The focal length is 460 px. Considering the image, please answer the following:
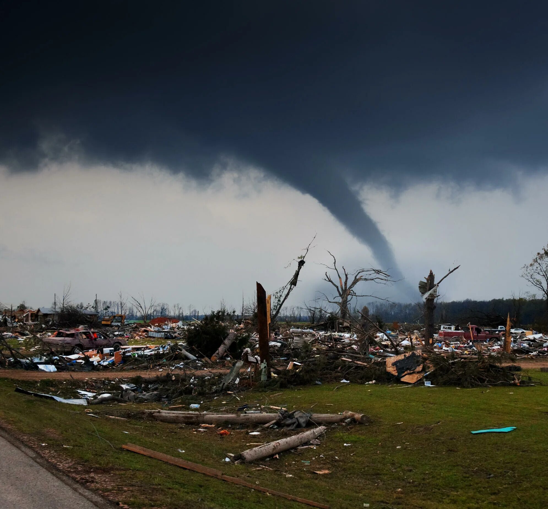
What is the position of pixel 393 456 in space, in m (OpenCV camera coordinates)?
(1.93, 3.27, 7.42)

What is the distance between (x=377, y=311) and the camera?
5472cm

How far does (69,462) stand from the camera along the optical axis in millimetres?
5566

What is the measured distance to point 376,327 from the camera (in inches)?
684

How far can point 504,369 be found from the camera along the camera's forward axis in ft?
44.3

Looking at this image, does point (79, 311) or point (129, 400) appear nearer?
point (129, 400)

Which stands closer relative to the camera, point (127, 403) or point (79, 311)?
point (127, 403)

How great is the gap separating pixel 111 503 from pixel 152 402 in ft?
30.6

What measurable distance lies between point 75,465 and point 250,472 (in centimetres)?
249

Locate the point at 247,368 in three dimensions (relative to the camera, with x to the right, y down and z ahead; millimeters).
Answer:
(-1038, 4563, 18250)

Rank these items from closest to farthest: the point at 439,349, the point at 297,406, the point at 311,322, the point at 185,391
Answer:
the point at 297,406 → the point at 185,391 → the point at 439,349 → the point at 311,322

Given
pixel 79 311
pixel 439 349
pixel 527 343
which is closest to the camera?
pixel 439 349

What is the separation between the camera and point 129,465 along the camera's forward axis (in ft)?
18.7

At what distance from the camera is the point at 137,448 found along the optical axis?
22.1 feet

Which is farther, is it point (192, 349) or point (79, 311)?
point (79, 311)

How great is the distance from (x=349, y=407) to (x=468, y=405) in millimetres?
2633

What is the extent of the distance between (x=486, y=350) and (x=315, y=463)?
2182 cm

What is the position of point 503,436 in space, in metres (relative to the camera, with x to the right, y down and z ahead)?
(3.83, 3.03, 7.64)

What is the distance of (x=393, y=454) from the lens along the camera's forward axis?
7527 mm

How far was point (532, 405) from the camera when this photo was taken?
9.94m

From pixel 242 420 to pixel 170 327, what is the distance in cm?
4189

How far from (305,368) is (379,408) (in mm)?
4899

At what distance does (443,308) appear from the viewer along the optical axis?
223 ft
